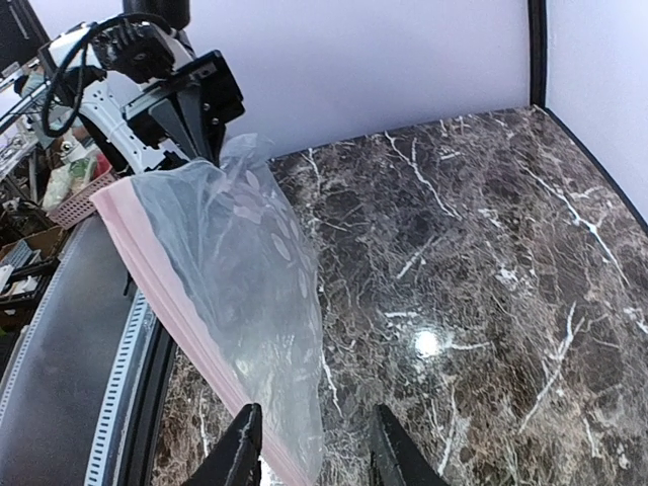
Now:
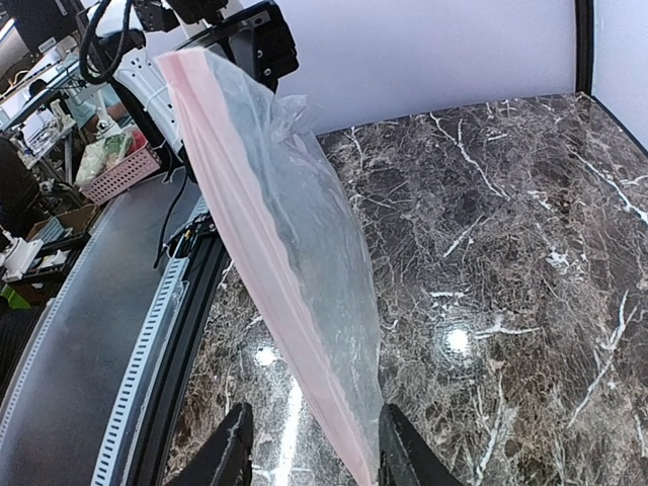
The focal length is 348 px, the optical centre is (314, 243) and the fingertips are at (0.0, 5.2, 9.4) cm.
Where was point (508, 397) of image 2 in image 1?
[461, 408]
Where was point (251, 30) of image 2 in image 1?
[198, 85]
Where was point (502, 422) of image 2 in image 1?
[456, 431]
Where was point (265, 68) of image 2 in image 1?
[212, 118]
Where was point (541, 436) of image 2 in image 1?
[493, 443]
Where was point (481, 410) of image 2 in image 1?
[436, 421]
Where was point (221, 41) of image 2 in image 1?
[170, 96]
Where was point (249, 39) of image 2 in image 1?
[196, 94]
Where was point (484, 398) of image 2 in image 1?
[438, 410]
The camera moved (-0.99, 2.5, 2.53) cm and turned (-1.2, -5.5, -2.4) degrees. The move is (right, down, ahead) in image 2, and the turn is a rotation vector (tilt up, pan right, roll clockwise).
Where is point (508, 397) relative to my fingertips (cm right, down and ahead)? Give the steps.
Match in image 1: (461, 408)
Lens distortion: noticeable, but triangulation still works here
Without the rotation = (461, 408) rotated by (1.2, 5.5, 2.4) degrees = (493, 413)
Parallax in y = 413 - 397 = 16 px
Pixels from centre = 413 - 243 = 170 px
Depth = (focal length * move down - pixels from centre * move ahead) / parallax = (348 * 2.5 - 170 * 2.53) / 16 = (870 - 430.1) / 16 = 439.9 / 16 = 27.5 cm
Right of the camera ~ 18.6 cm
Down from the camera ~ 14.7 cm
Offset = (right, down, depth) - fingertips = (18.6, 14.7, 27.5) - (0.0, 5.2, 9.4) = (18.6, 9.5, 18.1) cm
Between the fingers? no
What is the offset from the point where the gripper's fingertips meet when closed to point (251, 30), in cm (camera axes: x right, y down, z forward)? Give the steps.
Match in image 1: (198, 85)
Lens distortion: too large to triangulate
Depth ~ 22.0 cm
Right of the camera ~ -4.6 cm
Down from the camera ~ -15.7 cm
Offset = (right, down, depth) - fingertips = (-4.6, -15.7, 22.0) - (0.0, 5.2, 9.4) = (-4.6, -20.9, 12.6) cm
Between the fingers? no
